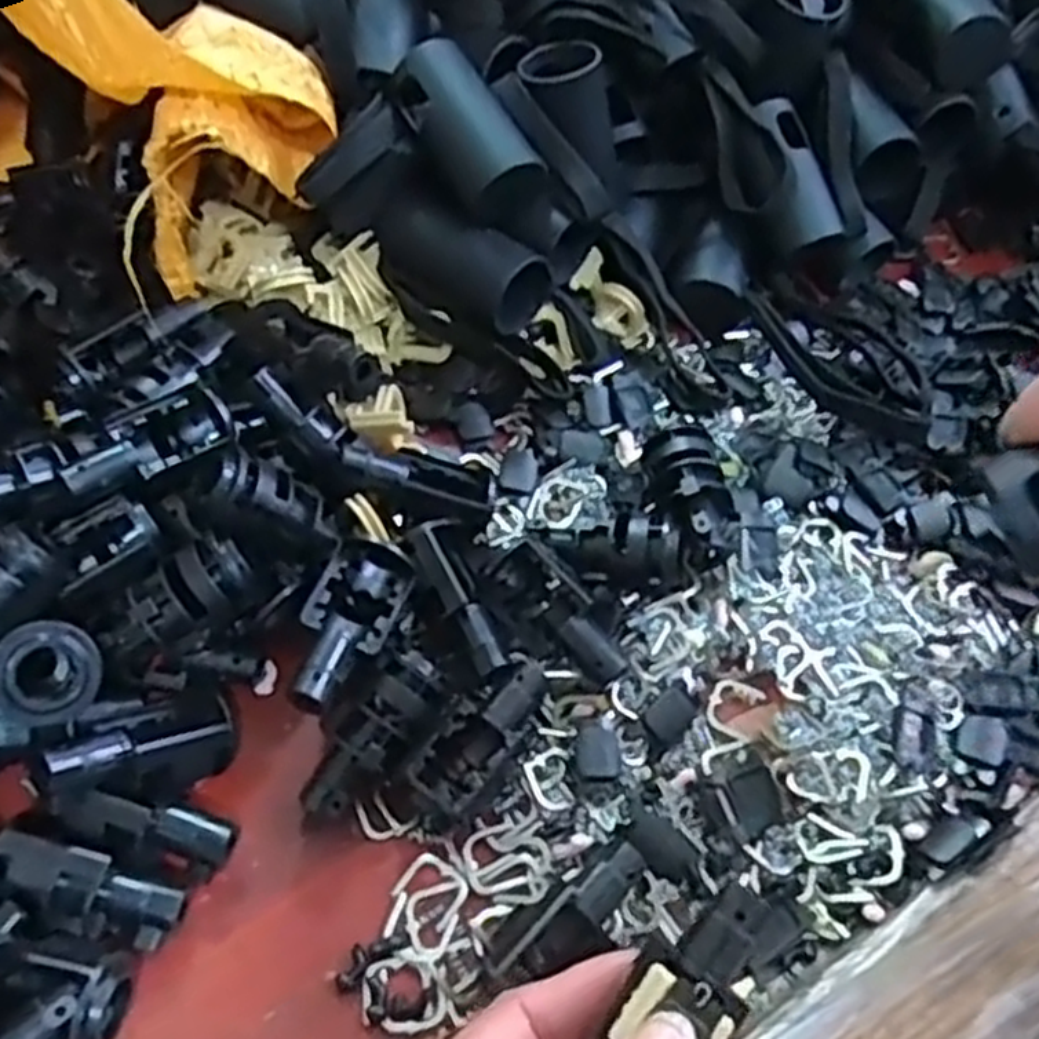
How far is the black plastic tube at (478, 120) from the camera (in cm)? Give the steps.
Edge pixels: (409, 49), (525, 205)
Real size ≈ 6.9 cm
Size in the image = √((525 - 409)² + (205 - 49)²) = 194 px
Focal length ≈ 1010 px
Depth = focal length · real size / size in the image = 1010 · 6.9 / 194 = 35.9 cm
